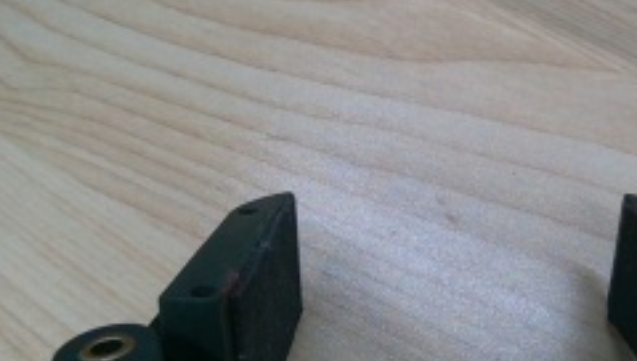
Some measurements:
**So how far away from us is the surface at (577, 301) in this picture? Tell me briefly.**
11.1 centimeters, roughly.

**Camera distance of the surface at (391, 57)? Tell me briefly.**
The depth is 15.1 centimeters.

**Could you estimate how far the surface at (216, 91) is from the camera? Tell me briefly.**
15.3 centimeters or so.

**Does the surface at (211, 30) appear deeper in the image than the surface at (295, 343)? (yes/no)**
Yes.

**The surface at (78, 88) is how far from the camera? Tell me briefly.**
15.9 centimeters from the camera.

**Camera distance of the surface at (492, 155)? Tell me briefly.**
13.2 centimeters or so.

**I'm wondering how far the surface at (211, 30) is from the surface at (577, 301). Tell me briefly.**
Looks like 11.6 centimeters.

